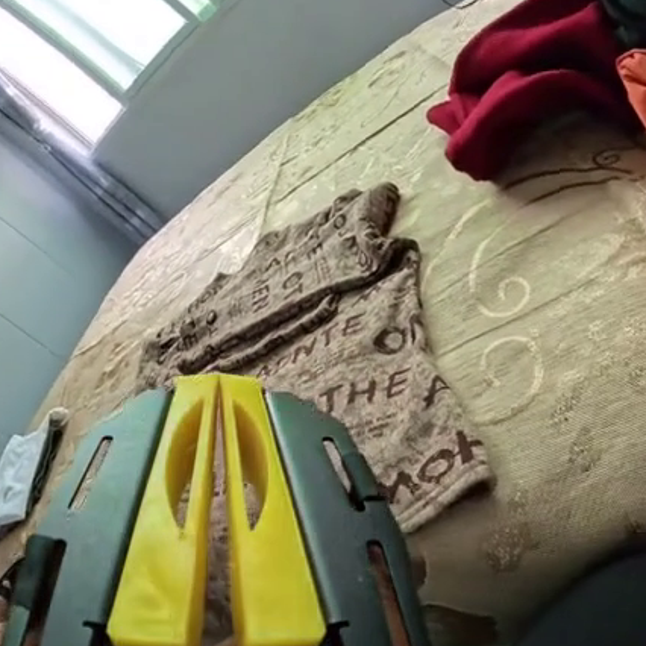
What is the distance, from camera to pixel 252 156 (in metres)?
1.960

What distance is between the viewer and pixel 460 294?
52.9 centimetres

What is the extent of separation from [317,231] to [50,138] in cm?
296.3

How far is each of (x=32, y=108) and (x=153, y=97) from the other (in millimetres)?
1012

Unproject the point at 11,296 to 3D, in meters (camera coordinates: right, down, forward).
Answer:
(-1.992, -0.252, 2.276)

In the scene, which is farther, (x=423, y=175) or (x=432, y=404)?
(x=423, y=175)

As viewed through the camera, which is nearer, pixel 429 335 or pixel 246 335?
pixel 429 335

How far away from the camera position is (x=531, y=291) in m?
0.459

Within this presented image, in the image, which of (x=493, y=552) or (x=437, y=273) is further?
(x=437, y=273)

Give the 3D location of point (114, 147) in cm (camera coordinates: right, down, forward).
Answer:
(-149.8, -139.3, 286.4)

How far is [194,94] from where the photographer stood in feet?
8.531

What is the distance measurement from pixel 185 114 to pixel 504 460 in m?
3.010

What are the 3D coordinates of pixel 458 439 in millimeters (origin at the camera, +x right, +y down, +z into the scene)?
(122, 97, 360)

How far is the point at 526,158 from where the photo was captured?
0.634 m

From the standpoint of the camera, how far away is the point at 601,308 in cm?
38.2

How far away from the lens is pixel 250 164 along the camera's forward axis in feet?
6.085

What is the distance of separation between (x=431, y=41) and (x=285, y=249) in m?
1.169

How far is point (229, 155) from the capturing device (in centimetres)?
285.0

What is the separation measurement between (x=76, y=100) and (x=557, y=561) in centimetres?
371.4

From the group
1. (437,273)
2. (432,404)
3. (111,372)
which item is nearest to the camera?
(432,404)

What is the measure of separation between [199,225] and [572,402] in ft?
5.342

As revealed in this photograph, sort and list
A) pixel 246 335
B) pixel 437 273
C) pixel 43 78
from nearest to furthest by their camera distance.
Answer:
pixel 437 273, pixel 246 335, pixel 43 78

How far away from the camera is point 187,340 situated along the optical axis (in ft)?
2.981
